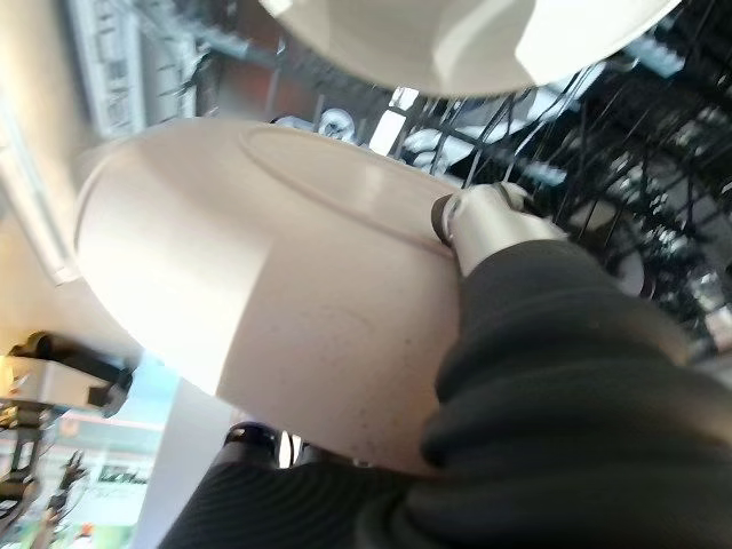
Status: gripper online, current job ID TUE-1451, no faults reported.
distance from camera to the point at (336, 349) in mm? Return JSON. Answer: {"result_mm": 79}
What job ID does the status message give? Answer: TUE-1451
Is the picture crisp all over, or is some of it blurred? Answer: Some of it is blurred
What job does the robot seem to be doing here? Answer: Loading or unloading a dish rack
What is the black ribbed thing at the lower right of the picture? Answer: A flexible bellows-like sleeve
